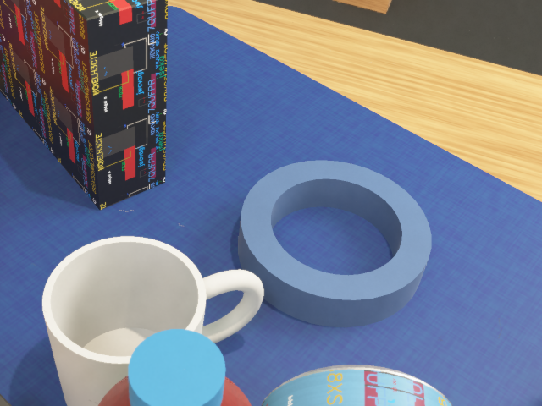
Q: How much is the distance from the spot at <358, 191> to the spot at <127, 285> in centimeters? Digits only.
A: 16
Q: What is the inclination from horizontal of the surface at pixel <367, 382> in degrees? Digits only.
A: 6
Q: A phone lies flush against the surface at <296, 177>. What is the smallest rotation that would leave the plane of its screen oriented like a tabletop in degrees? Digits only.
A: 0
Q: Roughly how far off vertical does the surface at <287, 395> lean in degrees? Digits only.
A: 40
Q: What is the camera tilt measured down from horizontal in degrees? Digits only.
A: 44
